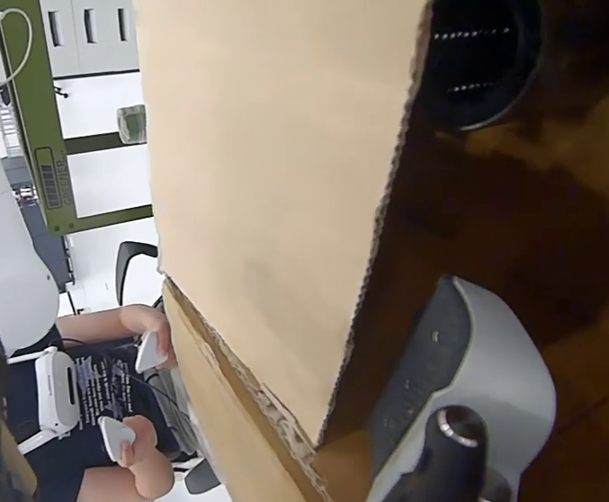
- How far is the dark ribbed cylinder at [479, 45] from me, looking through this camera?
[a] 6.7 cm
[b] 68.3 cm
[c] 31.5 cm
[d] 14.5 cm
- d
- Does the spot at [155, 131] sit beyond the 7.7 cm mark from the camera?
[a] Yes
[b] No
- a
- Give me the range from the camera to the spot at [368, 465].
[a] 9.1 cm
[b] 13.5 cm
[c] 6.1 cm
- b
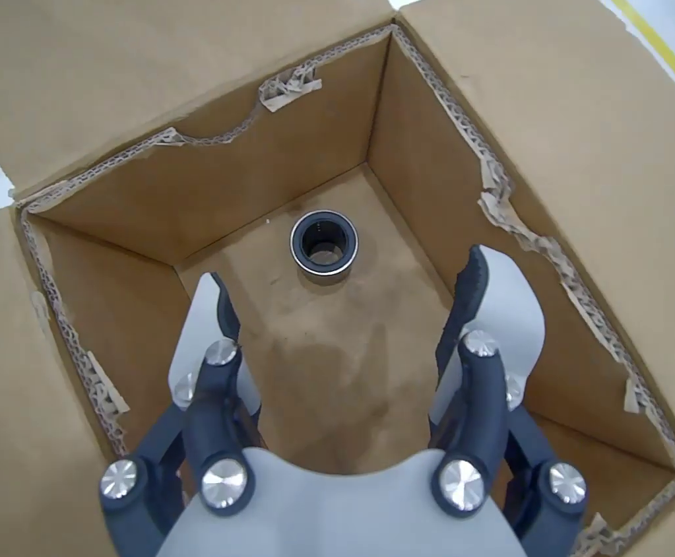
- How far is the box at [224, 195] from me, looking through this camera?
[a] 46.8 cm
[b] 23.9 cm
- b
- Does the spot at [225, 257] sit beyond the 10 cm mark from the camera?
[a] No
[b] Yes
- b
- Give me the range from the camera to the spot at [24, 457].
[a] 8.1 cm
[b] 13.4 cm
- b
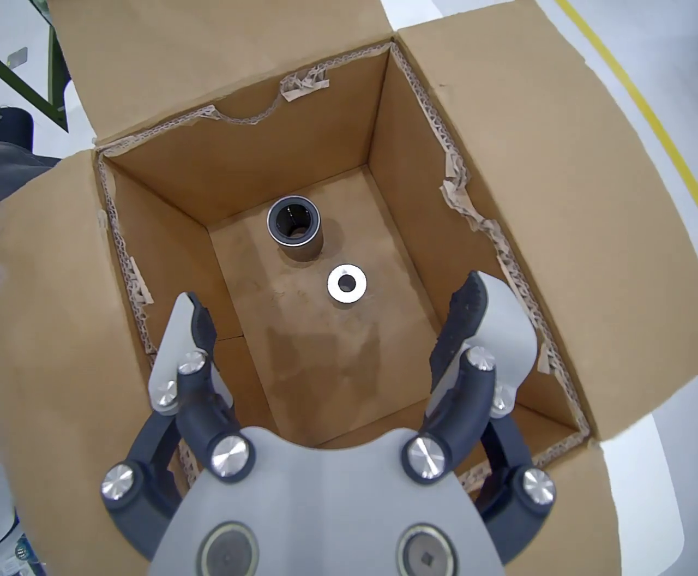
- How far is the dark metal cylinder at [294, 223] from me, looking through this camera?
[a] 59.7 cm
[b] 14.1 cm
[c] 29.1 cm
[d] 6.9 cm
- c
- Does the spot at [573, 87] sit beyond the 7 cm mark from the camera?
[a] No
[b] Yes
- b
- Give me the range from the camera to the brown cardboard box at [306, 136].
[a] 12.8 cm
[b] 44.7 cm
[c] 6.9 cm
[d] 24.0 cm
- d
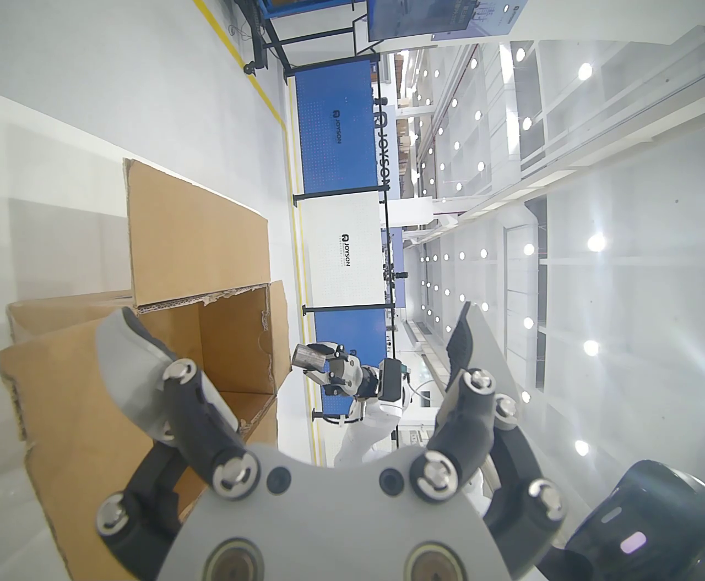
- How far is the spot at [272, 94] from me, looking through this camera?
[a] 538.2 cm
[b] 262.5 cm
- b
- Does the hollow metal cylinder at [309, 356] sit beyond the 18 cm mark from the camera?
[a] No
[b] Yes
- b
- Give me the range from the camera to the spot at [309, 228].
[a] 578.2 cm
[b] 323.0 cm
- b
